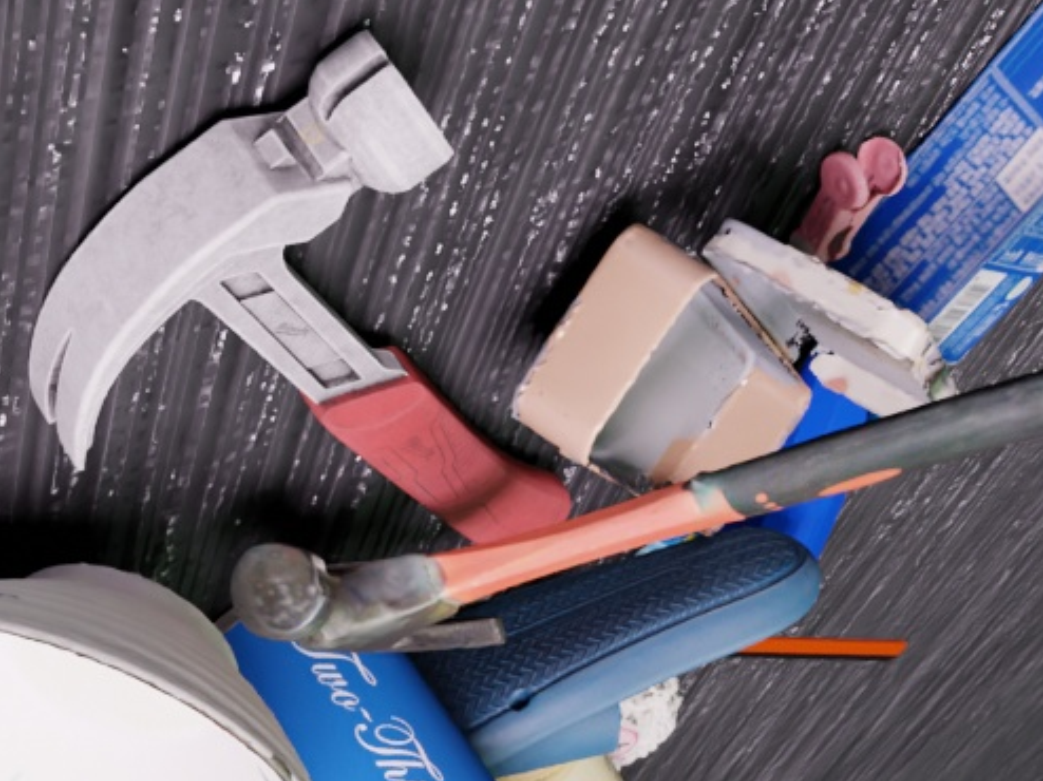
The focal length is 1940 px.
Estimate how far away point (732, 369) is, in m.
0.63
